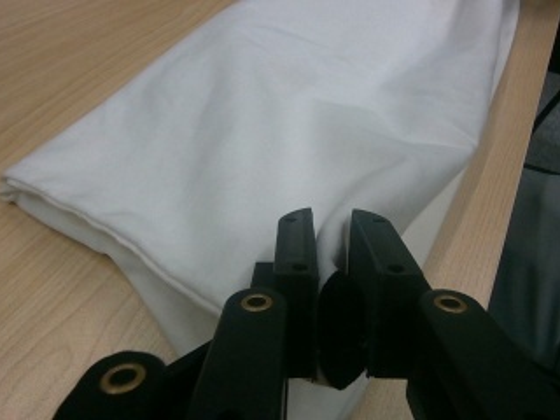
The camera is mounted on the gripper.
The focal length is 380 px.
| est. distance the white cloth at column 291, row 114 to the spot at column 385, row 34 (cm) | 10.9 |
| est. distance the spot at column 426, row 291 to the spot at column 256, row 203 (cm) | 10.1 |
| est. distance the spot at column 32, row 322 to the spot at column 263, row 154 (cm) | 11.3 |
